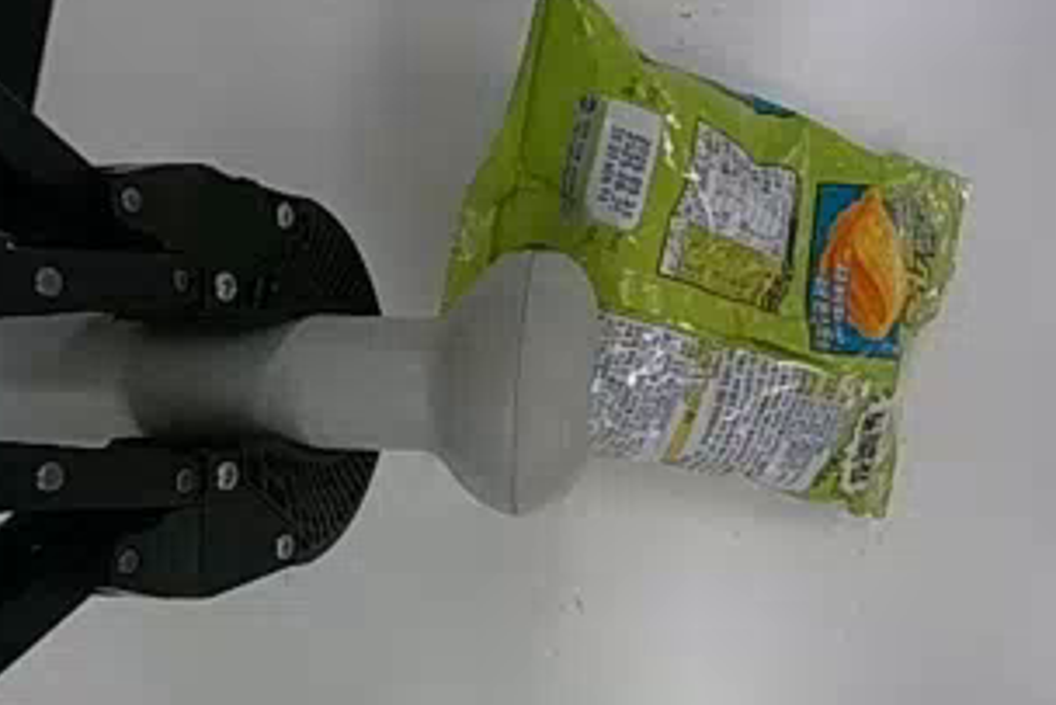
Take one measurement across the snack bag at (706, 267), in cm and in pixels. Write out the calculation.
True span ≈ 14.5 cm
Edge pixels: (639, 456), (765, 103)
Span in pixels = √((765 − 639)² + (456 − 103)²) = 375 px
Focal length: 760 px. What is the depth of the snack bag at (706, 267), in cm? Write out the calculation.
Distance from the camera = focal length × true span / span in pixels = 760 × 14.5 / 375 = 29.4 cm
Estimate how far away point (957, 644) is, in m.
0.431
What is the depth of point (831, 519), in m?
0.379
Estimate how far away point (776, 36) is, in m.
0.335
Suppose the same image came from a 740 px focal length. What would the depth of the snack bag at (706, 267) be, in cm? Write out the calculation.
Distance from the camera = focal length × true span / span in pixels = 740 × 14.5 / 375 = 28.6 cm
